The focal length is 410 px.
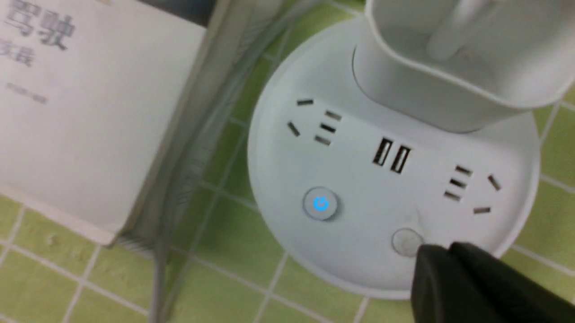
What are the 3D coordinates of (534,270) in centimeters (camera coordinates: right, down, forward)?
(12.2, 5.2, 21.0)

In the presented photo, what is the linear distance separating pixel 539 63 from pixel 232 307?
0.178 metres

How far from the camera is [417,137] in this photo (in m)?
0.183

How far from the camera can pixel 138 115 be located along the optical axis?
0.600 feet

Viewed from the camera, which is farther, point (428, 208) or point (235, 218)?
point (235, 218)

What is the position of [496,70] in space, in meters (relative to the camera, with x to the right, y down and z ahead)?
(0.086, -0.042, 0.176)

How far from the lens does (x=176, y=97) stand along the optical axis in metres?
0.183

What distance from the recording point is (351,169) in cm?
18.4

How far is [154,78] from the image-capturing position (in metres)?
0.183

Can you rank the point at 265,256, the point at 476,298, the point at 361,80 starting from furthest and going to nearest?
the point at 265,256
the point at 361,80
the point at 476,298

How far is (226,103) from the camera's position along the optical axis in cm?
21.1

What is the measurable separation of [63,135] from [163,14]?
0.231 ft

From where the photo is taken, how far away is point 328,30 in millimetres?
187

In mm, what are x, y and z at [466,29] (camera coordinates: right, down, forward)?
(60, -49, 145)

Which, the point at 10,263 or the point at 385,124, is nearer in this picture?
the point at 385,124

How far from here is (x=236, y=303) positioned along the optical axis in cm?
21.7

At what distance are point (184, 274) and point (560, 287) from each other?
195 millimetres

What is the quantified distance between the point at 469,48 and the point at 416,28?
0.084ft

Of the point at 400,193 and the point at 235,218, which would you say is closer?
the point at 400,193

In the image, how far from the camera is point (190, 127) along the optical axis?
0.204m

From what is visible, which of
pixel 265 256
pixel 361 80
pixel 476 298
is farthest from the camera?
pixel 265 256

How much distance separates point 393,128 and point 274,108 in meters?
0.055

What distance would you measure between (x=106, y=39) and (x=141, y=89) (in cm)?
2.8
